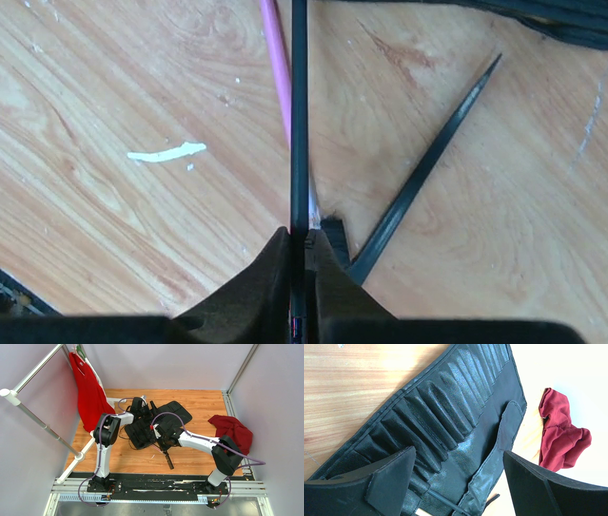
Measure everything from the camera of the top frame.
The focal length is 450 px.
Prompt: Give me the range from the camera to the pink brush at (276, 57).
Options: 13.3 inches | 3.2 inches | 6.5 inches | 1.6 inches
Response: 6.5 inches

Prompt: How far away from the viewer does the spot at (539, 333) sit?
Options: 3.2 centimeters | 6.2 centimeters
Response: 3.2 centimeters

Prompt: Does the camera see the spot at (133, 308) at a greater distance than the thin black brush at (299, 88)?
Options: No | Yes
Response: Yes

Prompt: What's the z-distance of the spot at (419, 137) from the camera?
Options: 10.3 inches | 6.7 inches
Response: 6.7 inches

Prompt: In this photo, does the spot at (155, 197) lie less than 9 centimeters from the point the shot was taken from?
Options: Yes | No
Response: No

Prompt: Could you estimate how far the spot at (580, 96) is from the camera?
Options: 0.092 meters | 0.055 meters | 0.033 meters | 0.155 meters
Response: 0.155 meters

